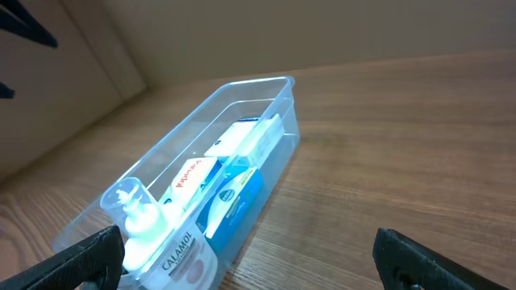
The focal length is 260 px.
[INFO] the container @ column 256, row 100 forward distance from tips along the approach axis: 338 millimeters
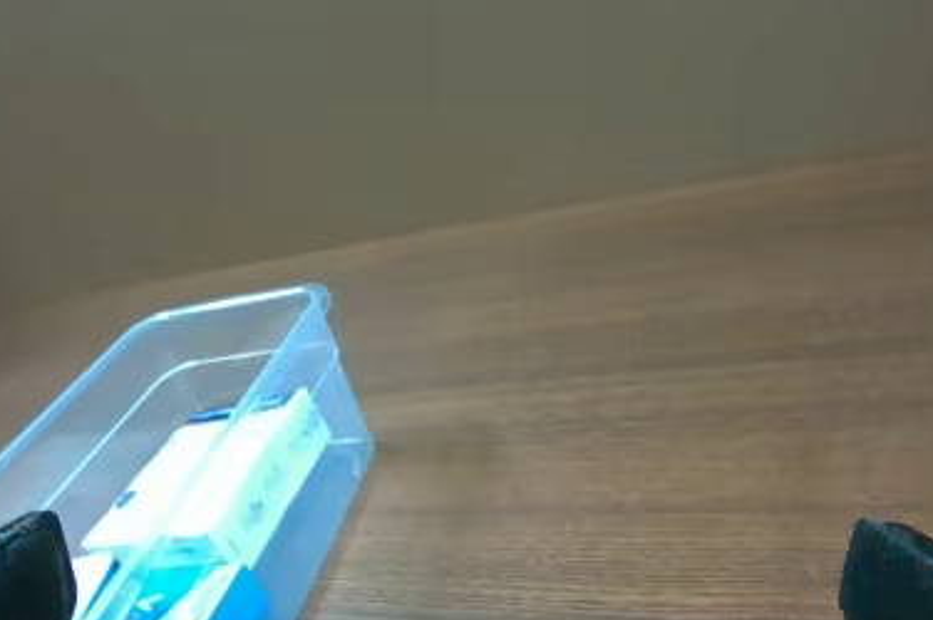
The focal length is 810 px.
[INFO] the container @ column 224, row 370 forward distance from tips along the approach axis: 312 millimeters
